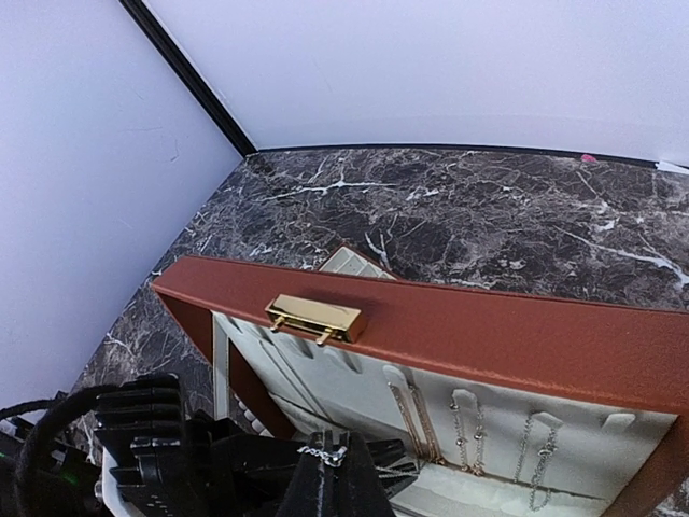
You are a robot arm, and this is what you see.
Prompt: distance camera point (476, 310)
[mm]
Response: 91 mm

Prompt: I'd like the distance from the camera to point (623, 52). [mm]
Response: 256 mm

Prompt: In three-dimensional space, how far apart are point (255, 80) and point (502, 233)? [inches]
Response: 21.1 in

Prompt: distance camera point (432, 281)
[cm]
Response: 36.9 cm

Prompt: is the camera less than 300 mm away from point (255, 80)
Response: nope

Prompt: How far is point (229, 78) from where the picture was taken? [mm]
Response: 673 mm

